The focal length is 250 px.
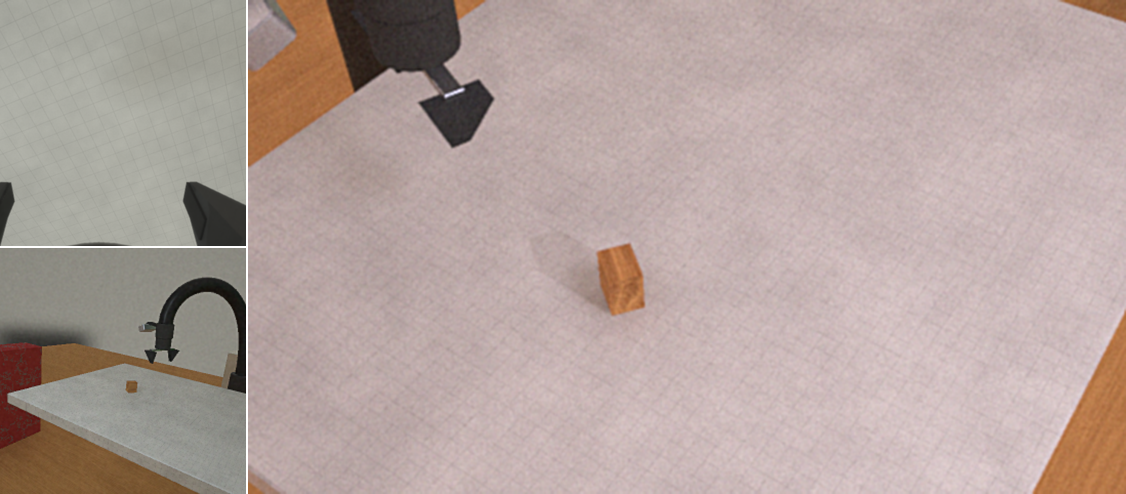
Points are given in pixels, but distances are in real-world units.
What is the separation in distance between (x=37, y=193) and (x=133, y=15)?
171 mm

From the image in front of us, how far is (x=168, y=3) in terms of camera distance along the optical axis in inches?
6.60

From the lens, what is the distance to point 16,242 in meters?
0.250

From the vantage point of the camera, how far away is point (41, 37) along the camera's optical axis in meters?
0.166

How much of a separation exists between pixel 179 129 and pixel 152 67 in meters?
0.058

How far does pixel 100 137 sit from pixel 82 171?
3.8 cm

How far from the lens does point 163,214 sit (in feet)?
0.834

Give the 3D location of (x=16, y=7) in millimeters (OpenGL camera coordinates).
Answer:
(-70, 75, -156)

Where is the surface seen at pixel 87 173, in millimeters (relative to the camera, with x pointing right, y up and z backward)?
(-32, -45, -222)

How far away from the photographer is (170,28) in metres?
0.175

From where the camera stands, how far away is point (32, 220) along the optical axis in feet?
0.785

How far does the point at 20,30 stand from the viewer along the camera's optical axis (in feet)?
0.533

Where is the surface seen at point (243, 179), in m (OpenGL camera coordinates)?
(0.111, -0.053, -0.245)

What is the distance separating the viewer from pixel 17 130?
19.5cm

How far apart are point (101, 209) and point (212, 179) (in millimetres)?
108

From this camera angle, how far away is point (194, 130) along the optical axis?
0.704ft
